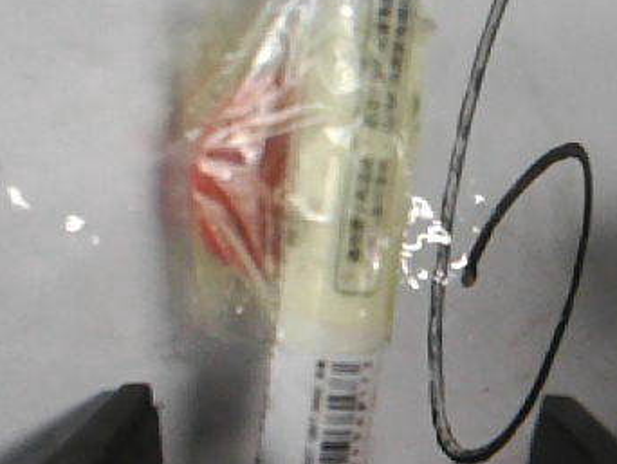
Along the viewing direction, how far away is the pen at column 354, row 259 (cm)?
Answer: 11.4 centimeters
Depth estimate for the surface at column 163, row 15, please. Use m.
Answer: 0.123 meters
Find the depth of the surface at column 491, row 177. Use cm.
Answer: 16.3 centimeters
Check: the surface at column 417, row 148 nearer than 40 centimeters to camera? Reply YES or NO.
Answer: YES
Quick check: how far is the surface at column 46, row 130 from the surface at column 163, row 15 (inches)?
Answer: 0.9 inches
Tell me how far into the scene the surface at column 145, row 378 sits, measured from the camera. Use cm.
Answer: 13.1 centimeters
